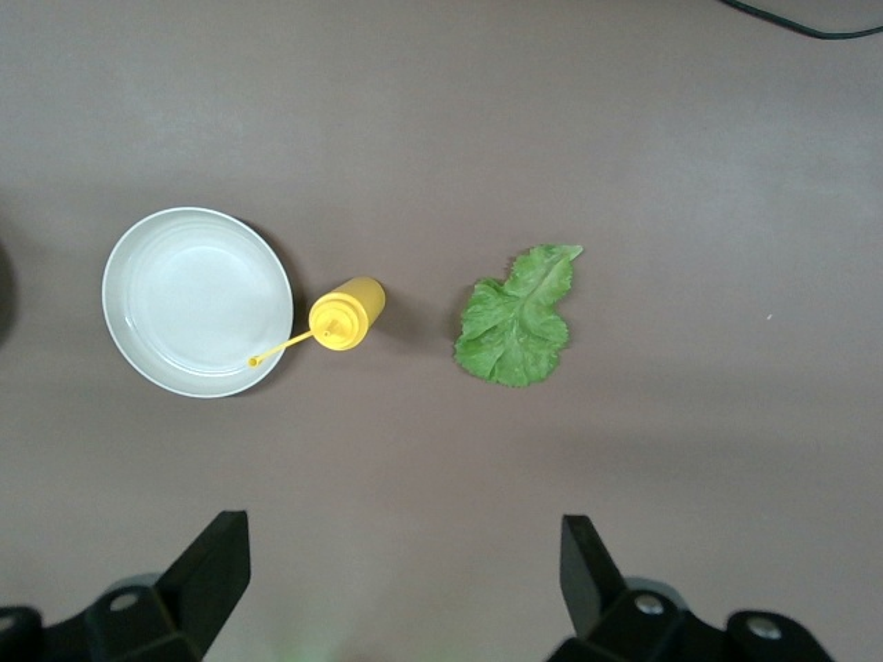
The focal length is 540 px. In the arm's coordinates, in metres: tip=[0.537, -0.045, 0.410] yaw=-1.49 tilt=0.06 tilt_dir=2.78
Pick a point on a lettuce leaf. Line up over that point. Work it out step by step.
Lettuce leaf: at (513, 337)
Where the gripper would land: (440, 324)
Offset right in the image ≈ 0.076 m
Offset up in the image ≈ -0.012 m
Image right, in the arm's axes = (cos(yaw), sin(yaw)) = (cos(-1.49), sin(-1.49)) = (0.081, -0.997)
Image up, in the arm's axes = (-sin(yaw), cos(yaw)) = (0.997, 0.081)
Move = offset right × image right + offset up × image up = 0.076 × (0.081, -0.997) + (-0.012) × (0.997, 0.081) = (-0.006, -0.077) m
Goal = tip + move = (0.537, -0.045) + (-0.006, -0.077) = (0.531, -0.122) m
Distance to move = √((-0.006)² + (-0.077)²) = 0.077 m
Lined up before the move (within 0.02 m)? 0.077 ≥ 0.02, so no
